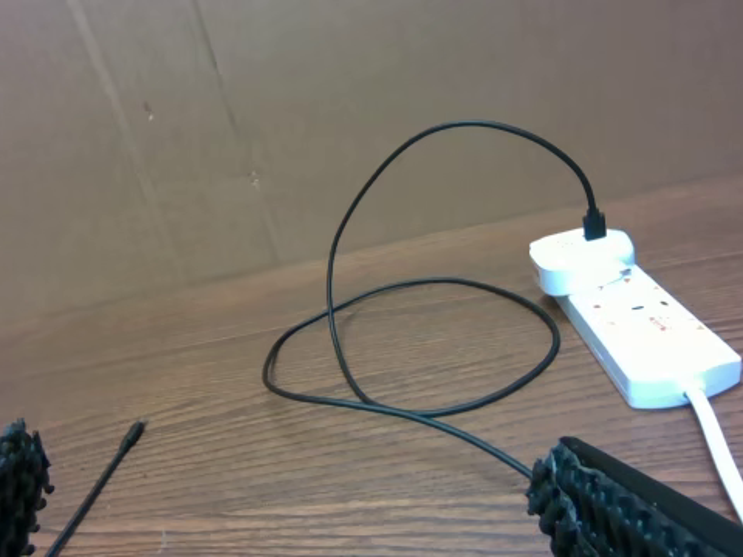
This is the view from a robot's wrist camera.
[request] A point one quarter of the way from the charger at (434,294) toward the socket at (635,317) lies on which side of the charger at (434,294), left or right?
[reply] right
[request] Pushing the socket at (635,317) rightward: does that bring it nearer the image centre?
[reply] no
